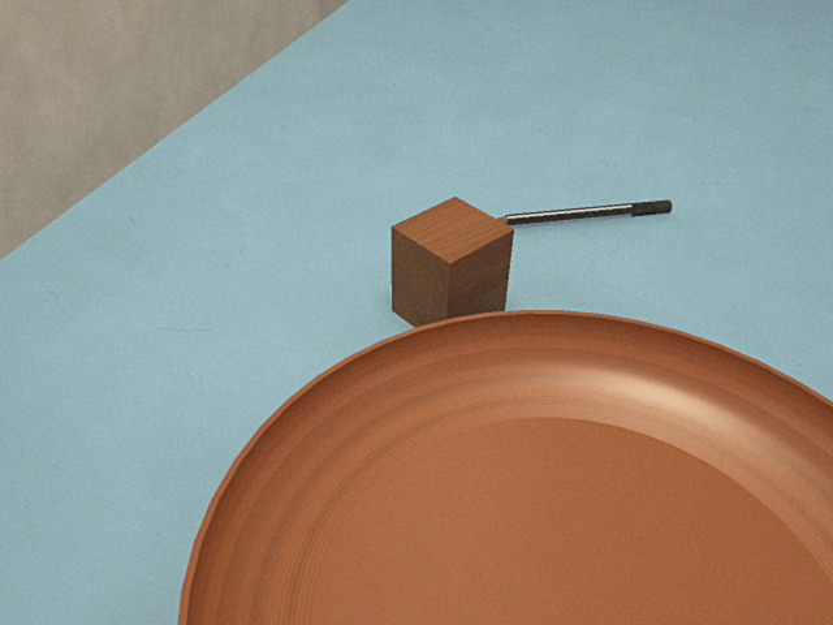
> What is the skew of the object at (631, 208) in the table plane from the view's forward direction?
Around 78 degrees.
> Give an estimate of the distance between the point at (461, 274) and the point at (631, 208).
Around 15 cm.
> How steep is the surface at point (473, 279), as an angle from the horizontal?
Around 90 degrees.
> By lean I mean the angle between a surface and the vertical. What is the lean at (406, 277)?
Around 0 degrees.
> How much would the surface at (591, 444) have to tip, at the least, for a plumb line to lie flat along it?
Around 90 degrees.
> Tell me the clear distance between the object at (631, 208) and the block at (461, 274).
Around 5 cm.
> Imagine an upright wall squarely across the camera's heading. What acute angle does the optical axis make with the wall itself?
Around 51 degrees.
